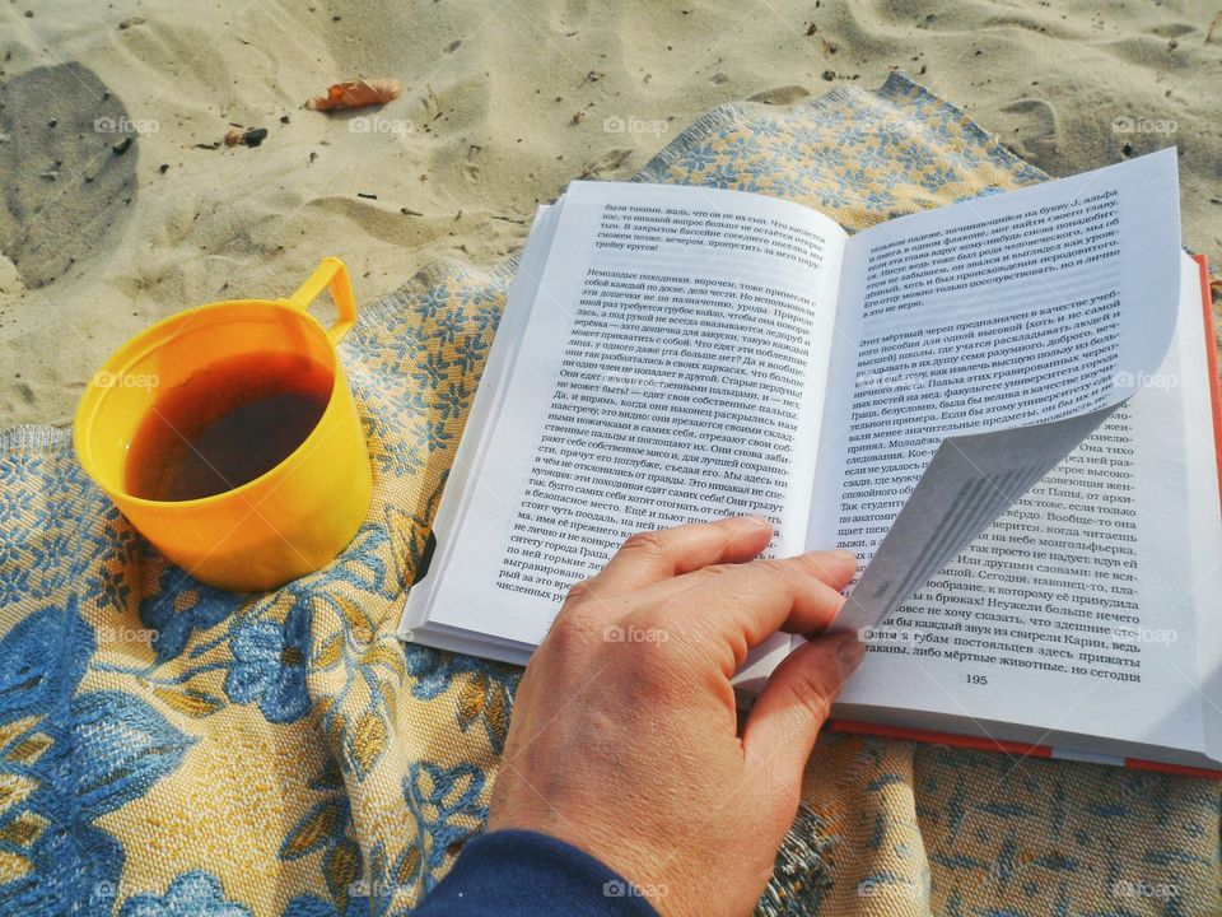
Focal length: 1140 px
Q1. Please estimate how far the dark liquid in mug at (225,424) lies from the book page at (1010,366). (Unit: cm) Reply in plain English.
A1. Taking depth into account, the dark liquid in mug at (225,424) and the book page at (1010,366) are 27cm apart.

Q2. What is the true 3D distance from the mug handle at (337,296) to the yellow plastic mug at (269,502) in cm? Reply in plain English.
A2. Taking depth into account, the mug handle at (337,296) and the yellow plastic mug at (269,502) are 10cm apart.

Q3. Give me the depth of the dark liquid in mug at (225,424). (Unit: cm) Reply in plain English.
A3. The camera depth at the dark liquid in mug at (225,424) is 39cm.

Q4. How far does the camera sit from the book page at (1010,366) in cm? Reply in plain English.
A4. Relative to the camera, the book page at (1010,366) sits at a depth of 40cm.

